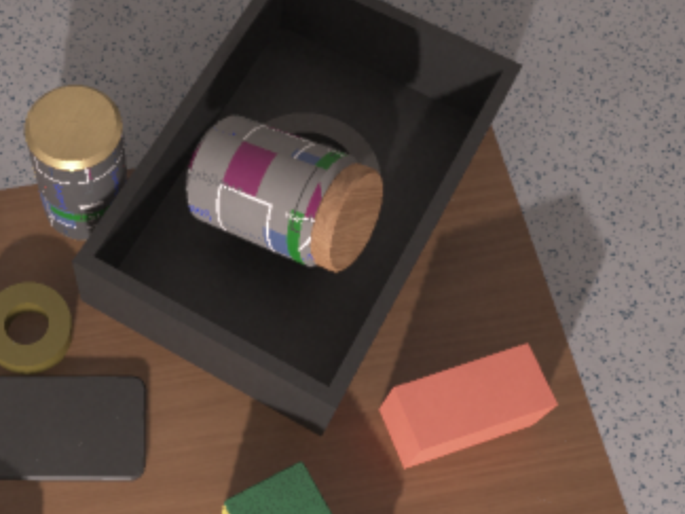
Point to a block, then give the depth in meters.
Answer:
(466, 405), 0.712 meters

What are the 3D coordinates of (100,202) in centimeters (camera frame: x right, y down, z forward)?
(-17.0, -3.9, 72.3)

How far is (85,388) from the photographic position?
2.375 ft

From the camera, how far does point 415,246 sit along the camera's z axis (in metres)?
0.730

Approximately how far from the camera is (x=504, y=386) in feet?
2.367

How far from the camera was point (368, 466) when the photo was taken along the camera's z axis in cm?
74.2

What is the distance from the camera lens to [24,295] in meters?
0.733

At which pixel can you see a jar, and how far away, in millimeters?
(284, 193), 683 millimeters

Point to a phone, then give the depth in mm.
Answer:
[36,428], 707 mm

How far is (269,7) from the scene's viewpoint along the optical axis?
813 millimetres

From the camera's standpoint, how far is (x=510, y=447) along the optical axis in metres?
0.762

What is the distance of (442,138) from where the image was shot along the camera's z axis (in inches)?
33.53

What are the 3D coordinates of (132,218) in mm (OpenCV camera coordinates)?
(-150, -27, 739)
